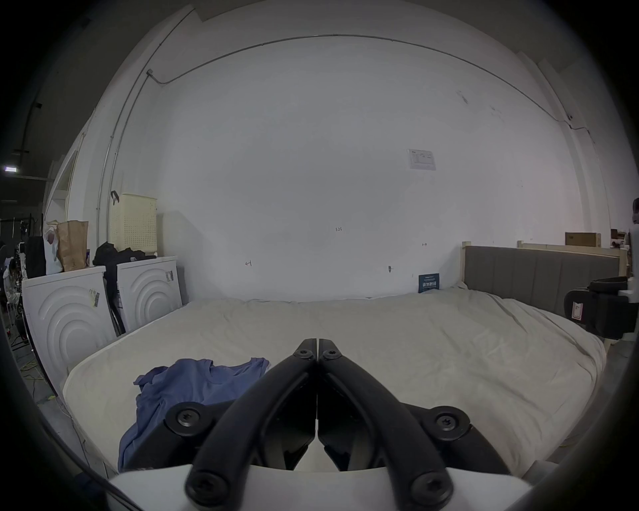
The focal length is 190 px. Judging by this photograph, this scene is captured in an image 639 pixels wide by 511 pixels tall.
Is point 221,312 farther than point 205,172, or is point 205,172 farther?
point 205,172

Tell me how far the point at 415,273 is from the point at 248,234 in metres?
1.215

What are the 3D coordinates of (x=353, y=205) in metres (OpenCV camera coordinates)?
(0.228, -0.345, 1.231)

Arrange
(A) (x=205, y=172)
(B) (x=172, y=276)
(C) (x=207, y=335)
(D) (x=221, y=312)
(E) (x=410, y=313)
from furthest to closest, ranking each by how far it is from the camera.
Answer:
(A) (x=205, y=172) → (B) (x=172, y=276) → (D) (x=221, y=312) → (E) (x=410, y=313) → (C) (x=207, y=335)

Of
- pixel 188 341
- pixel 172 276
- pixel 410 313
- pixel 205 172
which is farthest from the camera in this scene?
pixel 205 172

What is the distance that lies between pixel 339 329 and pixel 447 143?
63.93 inches

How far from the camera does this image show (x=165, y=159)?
1.272m

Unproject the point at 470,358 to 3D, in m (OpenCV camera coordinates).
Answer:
(0.465, 0.315, 0.404)

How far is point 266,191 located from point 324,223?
0.472 m

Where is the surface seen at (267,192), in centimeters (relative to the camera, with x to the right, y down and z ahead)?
(-36.7, -44.8, 125.3)

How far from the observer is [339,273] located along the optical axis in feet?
4.139

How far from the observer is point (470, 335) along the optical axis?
0.520 m

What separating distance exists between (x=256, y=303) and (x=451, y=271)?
1415 millimetres

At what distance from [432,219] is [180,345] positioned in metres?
1.631

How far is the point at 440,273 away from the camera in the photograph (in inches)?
48.20

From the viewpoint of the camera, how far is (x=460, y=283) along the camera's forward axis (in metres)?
1.123

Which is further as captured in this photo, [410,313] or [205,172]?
[205,172]

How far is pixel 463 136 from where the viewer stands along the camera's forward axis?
1.129 m

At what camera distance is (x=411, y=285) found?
1241 millimetres

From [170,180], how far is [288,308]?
1.551m

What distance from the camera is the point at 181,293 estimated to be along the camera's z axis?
1.345 m

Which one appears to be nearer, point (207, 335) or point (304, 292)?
point (207, 335)

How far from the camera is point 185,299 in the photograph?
52.91 inches
